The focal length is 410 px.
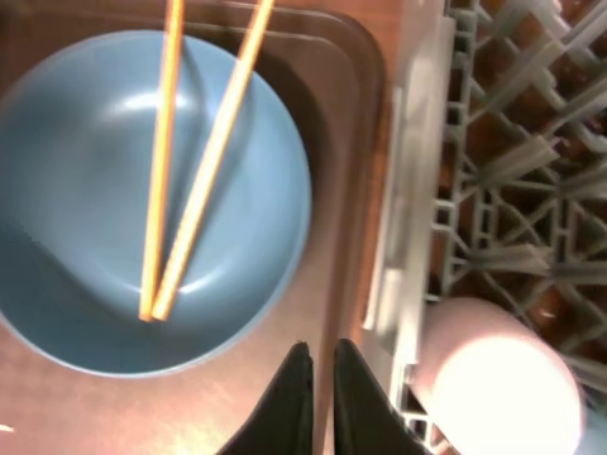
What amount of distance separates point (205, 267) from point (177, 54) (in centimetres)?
13.5

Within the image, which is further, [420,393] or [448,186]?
[448,186]

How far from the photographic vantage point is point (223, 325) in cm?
24.0

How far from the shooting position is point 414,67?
22.9 centimetres

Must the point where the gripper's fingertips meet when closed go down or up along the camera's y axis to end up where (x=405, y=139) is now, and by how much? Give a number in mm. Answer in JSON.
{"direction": "up", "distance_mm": 82}

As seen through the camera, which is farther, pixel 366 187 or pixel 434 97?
pixel 366 187

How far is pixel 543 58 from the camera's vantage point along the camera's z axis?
0.201m

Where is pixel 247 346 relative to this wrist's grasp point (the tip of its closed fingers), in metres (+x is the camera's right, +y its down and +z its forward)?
(-0.039, 0.044, 0.177)

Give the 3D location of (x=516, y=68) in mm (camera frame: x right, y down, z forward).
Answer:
(116, -86, 218)

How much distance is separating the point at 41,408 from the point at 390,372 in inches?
9.47

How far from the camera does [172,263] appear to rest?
0.264 meters

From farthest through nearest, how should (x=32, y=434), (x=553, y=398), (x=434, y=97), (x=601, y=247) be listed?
(x=32, y=434), (x=601, y=247), (x=434, y=97), (x=553, y=398)

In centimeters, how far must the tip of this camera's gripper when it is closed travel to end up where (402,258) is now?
12.3

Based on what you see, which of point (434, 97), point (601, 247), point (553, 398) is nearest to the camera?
point (553, 398)

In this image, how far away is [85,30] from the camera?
0.302 meters

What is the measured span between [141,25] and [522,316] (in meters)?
0.327

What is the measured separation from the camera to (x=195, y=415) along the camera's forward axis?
269 millimetres

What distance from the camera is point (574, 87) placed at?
0.919 feet

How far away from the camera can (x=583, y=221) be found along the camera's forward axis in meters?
0.256

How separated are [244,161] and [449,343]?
0.176 m

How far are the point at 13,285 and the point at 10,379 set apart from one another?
77 mm

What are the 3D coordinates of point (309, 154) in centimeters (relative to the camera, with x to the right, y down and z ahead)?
(0.4, -5.0, 28.4)

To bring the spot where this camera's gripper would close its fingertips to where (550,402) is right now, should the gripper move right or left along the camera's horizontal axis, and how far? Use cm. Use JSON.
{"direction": "right", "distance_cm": 9.7}

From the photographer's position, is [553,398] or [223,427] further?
[223,427]

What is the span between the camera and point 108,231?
282mm

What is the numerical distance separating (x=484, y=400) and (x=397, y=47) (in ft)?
0.775

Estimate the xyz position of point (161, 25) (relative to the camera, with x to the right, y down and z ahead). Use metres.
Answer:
(-0.103, -0.147, 0.298)
